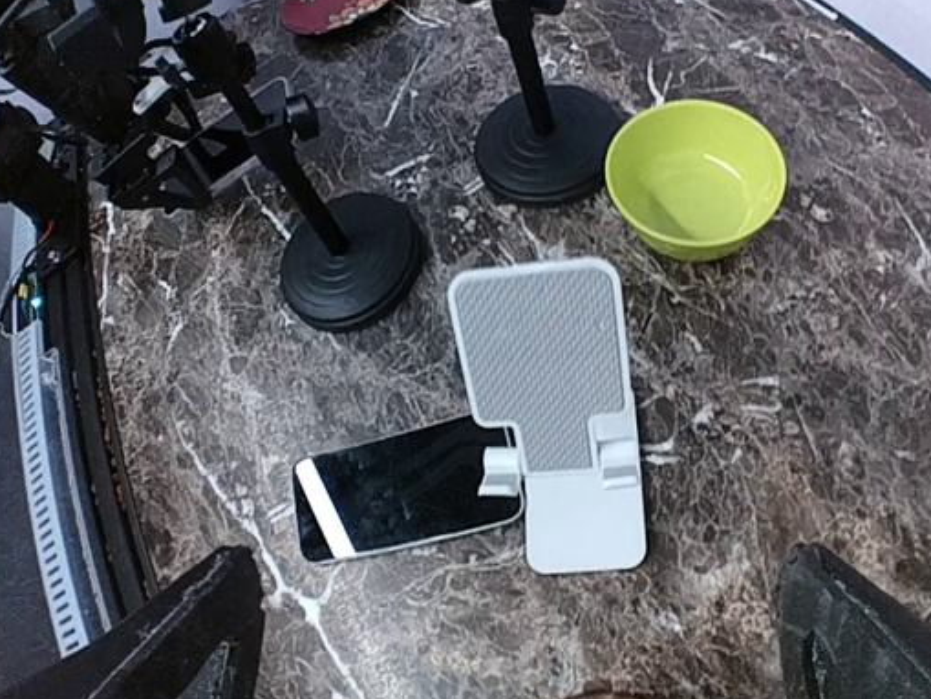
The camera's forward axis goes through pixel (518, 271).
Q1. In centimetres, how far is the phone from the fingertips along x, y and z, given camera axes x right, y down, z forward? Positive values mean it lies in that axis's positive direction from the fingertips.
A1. (-7.1, 7.9, 26.2)

